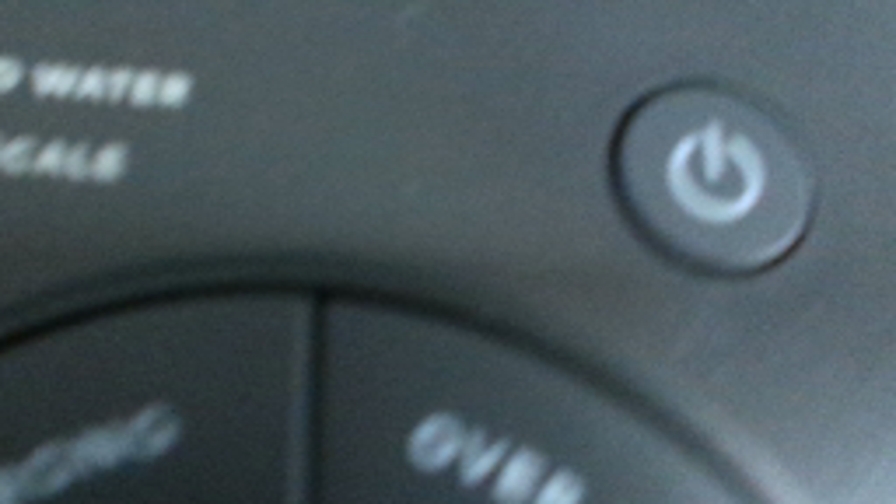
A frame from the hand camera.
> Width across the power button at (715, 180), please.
The physical width of the power button at (715, 180) comes out to 0.5 inches.
